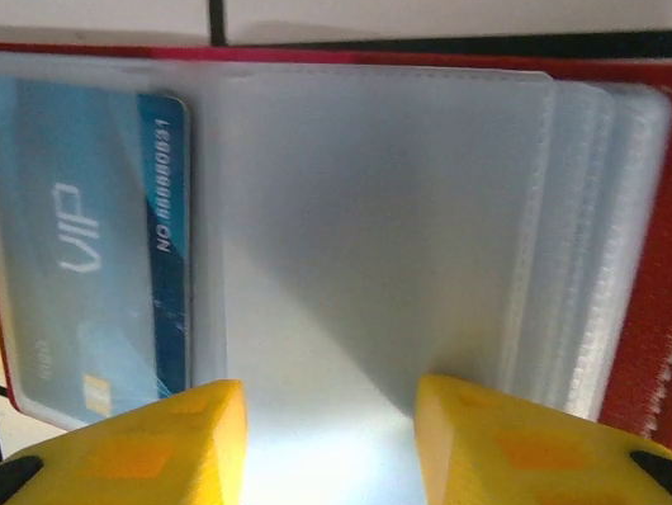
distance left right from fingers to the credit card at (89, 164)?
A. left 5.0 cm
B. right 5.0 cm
A
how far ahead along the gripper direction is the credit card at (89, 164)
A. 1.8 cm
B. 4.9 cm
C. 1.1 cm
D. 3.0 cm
D
